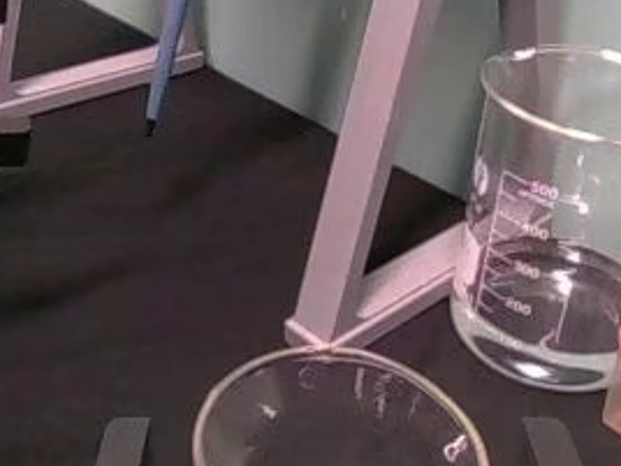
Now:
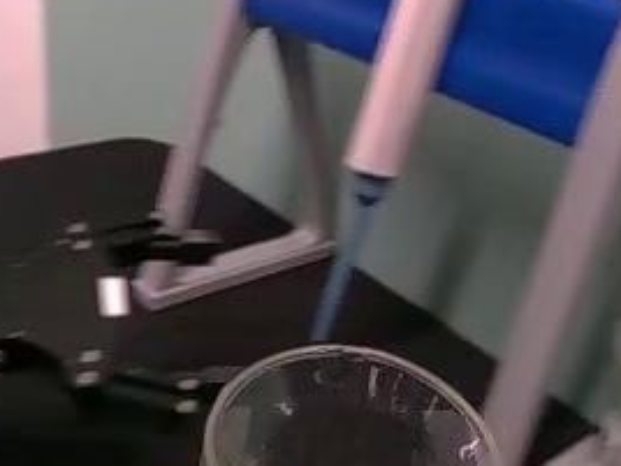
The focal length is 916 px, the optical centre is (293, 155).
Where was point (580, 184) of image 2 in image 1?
out of view
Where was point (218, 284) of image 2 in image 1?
[63, 97]
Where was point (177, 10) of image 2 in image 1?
out of view
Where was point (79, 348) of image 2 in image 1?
out of view
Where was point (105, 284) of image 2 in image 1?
out of view
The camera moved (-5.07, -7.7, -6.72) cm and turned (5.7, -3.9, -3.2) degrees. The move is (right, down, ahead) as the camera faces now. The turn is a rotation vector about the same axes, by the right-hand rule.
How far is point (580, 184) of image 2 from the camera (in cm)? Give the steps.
Match in image 1: out of view, so can't triangulate
Depth by eye ≈ 38.9 cm
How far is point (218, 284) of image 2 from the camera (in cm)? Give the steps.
Match in image 1: (63, 97)
Lens distortion: small
With the camera's turn undone = (63, 97) rotated by (-5.7, 3.9, 3.2) degrees = (130, 178)
Shift in y = 178 - 284 = -106 px
Pixels from centre = 178 - 155 = 23 px
Depth = (focal length · move down - pixels from centre · move ahead) / shift = (916 · (-7.7) - 23 · (-6.72)) / (-106) = (-7053.2 - (-154.56)) / (-106) = -6898.64 / (-106) = 65.1 cm
